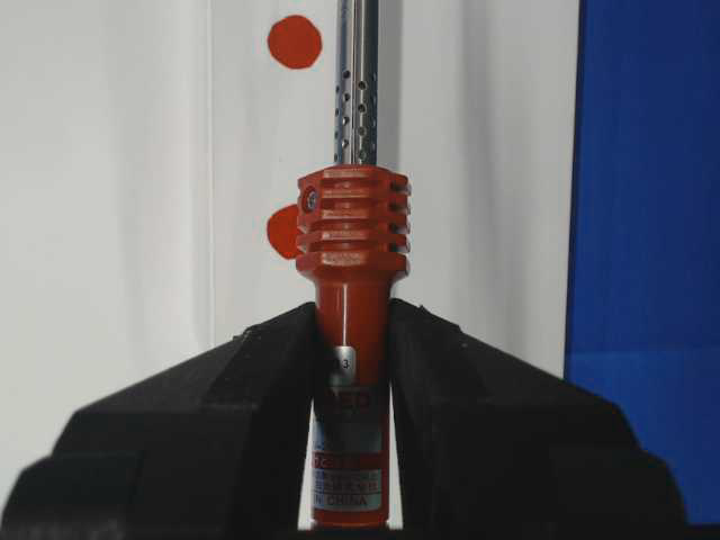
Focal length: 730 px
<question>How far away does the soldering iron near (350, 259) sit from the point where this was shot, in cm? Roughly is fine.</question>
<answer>15 cm</answer>
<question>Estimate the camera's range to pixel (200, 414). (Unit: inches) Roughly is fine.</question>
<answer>3 in</answer>
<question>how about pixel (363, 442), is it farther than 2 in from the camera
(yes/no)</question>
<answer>yes</answer>
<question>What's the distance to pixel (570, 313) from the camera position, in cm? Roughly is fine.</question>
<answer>29 cm</answer>
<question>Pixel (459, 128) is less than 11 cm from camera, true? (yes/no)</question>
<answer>no</answer>
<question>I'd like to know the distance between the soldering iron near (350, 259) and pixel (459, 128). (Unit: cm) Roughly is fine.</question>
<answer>14 cm</answer>
